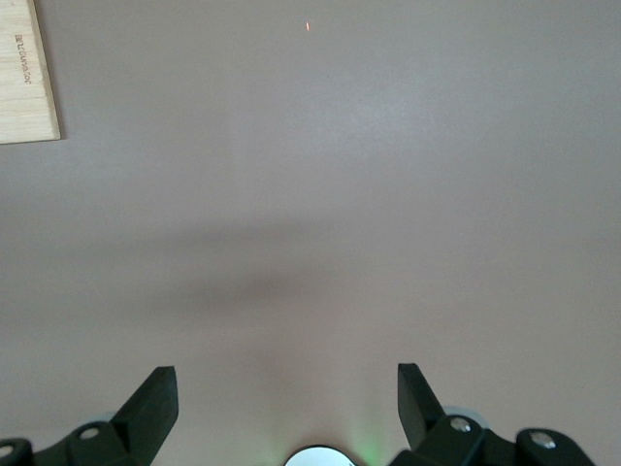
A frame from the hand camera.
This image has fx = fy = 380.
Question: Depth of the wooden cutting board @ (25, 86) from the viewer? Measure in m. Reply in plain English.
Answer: The wooden cutting board @ (25, 86) appears at a camera distance of 0.577 m.

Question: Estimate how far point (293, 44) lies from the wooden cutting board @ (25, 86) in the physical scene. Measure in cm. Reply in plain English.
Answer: From the wooden cutting board @ (25, 86) to point (293, 44) it is 42.1 cm.

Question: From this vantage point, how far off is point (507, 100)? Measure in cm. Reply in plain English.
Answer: Point (507, 100) has a depth from the camera of 58.9 cm.

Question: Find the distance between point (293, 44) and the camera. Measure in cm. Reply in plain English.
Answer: Point (293, 44) appears at a camera distance of 57.8 cm.

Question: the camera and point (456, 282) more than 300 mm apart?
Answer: Yes.

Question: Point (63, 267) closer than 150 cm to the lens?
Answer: Yes.

